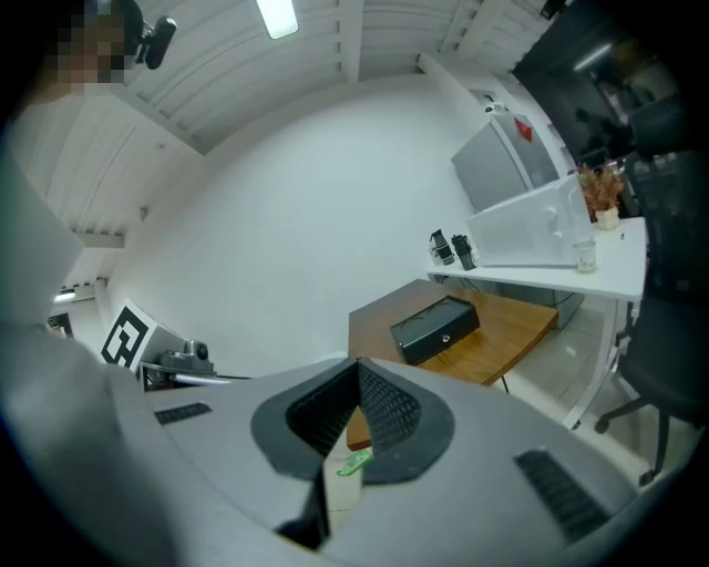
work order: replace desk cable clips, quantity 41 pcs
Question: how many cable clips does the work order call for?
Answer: 41 pcs

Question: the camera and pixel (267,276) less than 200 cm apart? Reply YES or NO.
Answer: YES

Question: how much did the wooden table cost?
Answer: can't tell from the photo

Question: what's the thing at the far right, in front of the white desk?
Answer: a black office chair

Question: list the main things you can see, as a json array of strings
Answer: ["wooden table", "black case", "white desk", "office chair", "dried plant in a white pot", "clear cup", "large translucent bin", "ceiling light", "black and white marker", "gripper"]

